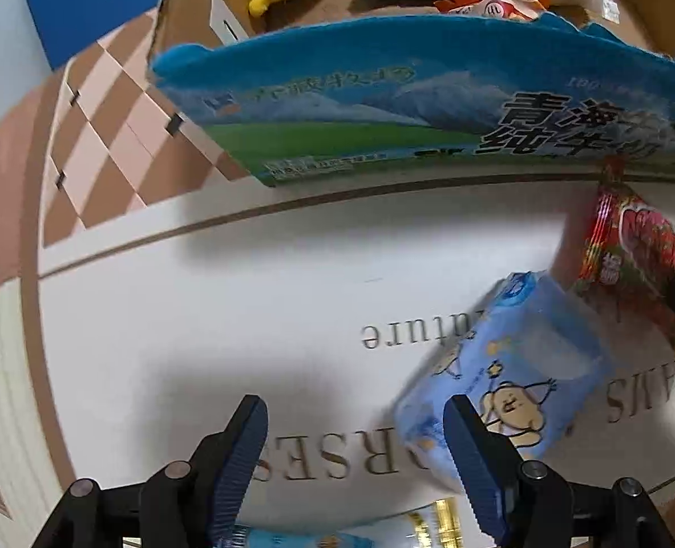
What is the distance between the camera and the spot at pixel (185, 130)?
~19.5 cm

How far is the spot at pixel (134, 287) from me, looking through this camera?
~19.0 cm

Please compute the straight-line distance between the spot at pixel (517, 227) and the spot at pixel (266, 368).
~15.2 cm

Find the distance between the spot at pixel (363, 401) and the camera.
~16.8 cm

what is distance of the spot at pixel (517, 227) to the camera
~16.8 cm

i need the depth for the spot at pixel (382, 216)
~17.6 cm

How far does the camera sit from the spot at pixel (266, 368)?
~17.6 cm

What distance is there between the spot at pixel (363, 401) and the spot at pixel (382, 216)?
~9.5 cm

